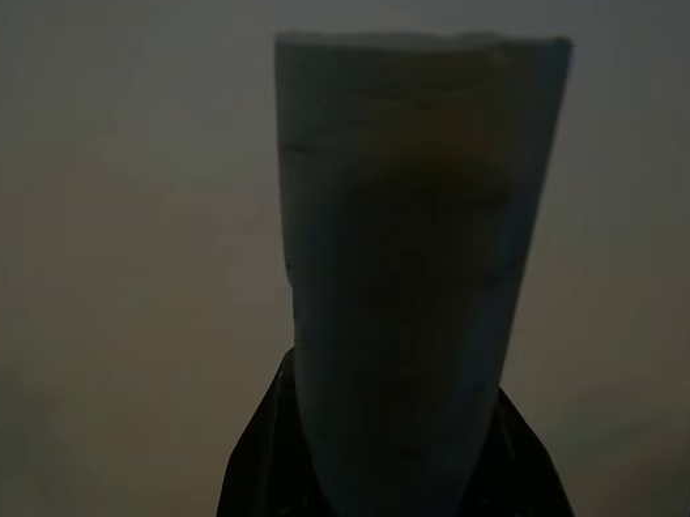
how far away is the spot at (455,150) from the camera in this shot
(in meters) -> Maybe 0.091 meters.
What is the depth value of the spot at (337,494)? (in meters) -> The camera is 0.067 meters from the spot at (337,494).
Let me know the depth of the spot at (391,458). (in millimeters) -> The camera is 67 millimeters from the spot at (391,458).
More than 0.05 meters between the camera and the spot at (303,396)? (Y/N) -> Y
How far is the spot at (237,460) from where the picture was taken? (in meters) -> The spot at (237,460) sits about 0.074 meters away.
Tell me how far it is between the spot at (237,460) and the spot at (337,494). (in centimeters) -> roughly 1.6 centimeters
